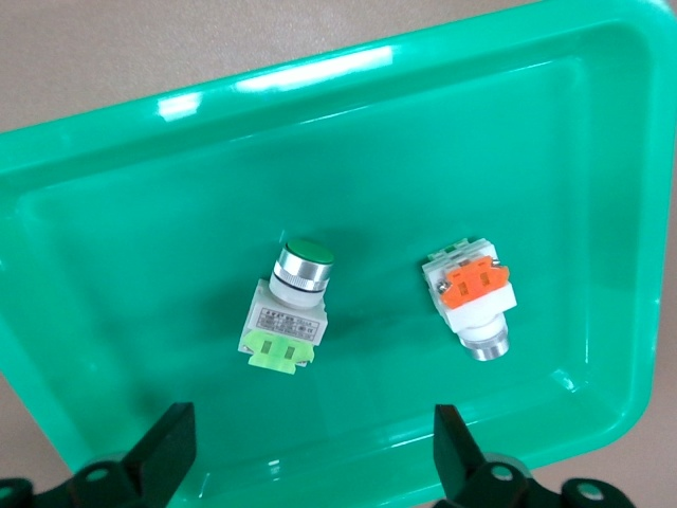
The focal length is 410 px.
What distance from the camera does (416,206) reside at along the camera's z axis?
21.7 centimetres

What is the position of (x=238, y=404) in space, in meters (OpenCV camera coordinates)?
(-0.062, 0.088, 0.246)

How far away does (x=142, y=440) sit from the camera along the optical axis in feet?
0.397

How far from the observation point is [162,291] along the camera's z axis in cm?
21.3

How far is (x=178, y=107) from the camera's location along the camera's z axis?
0.155 meters

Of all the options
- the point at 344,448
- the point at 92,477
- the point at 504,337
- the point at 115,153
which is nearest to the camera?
the point at 92,477

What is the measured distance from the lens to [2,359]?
0.595ft

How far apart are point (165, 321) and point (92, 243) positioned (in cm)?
5.3

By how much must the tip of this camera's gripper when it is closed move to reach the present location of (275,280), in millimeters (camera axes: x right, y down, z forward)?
(-21, -52, 32)

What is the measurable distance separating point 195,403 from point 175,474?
0.114m

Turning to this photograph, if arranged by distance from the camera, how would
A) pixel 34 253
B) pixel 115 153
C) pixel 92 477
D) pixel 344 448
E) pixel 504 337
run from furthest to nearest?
pixel 344 448, pixel 504 337, pixel 34 253, pixel 115 153, pixel 92 477

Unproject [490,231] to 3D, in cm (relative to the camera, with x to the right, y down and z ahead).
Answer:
(8.3, -1.5, 22.8)

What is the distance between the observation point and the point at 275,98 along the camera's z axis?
159 millimetres

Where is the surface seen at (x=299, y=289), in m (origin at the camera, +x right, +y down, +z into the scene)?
(-0.020, 0.014, 0.193)

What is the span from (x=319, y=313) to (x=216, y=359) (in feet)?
0.242

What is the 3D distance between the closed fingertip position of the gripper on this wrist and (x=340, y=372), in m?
0.084

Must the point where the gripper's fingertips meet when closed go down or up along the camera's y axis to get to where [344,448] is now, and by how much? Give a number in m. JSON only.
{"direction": "down", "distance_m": 0.063}

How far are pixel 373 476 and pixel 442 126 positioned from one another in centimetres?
21.7

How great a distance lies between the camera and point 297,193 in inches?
8.05

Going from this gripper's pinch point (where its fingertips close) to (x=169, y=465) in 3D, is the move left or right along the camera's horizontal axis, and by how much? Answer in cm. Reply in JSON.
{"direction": "left", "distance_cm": 4.4}

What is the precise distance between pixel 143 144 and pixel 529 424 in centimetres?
27.9

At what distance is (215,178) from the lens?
7.70 inches

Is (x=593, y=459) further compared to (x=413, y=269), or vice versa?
(x=593, y=459)

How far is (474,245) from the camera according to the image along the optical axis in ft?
0.702

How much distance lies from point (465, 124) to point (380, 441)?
0.205 meters

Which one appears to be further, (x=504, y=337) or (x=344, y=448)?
(x=344, y=448)

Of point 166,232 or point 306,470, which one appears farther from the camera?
point 306,470
